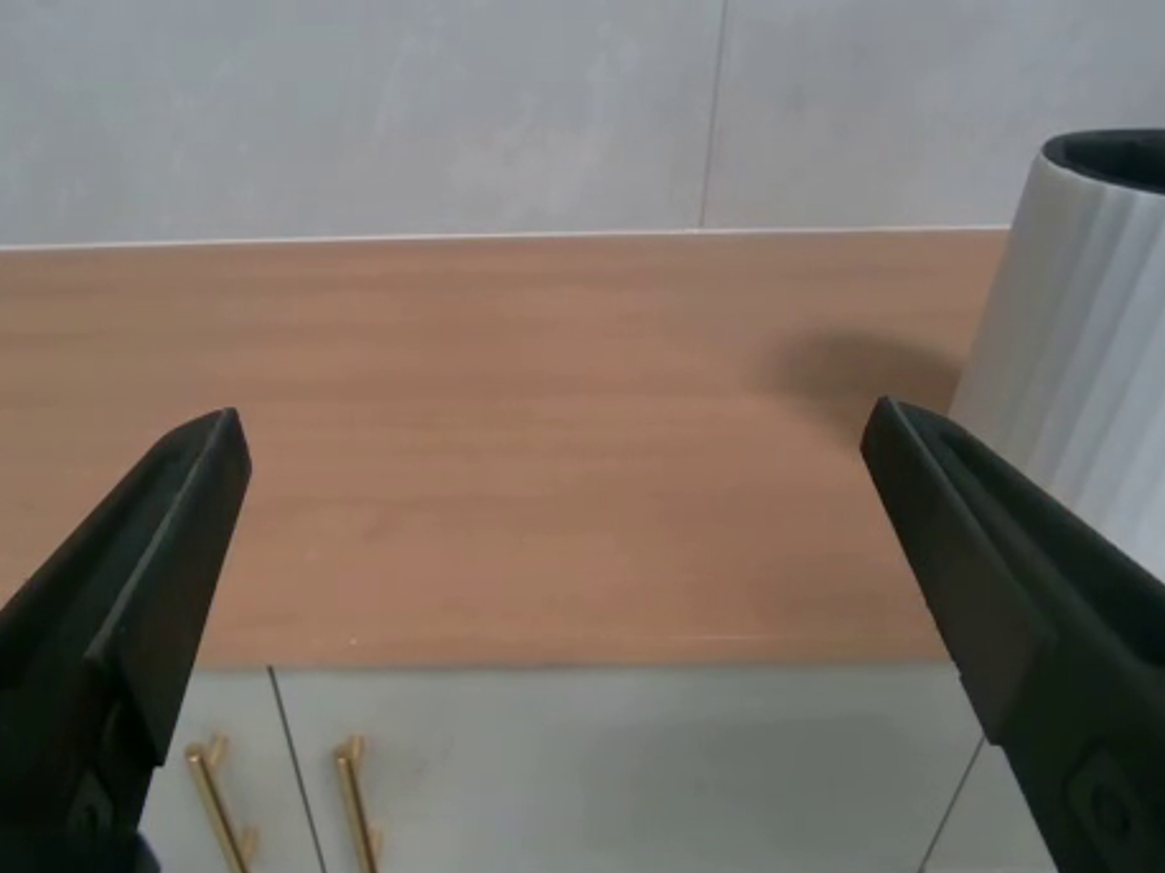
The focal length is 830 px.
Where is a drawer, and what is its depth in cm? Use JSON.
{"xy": [593, 777], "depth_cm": 44.5}
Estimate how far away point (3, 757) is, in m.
0.069
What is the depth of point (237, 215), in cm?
84.0
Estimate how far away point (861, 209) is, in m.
0.844
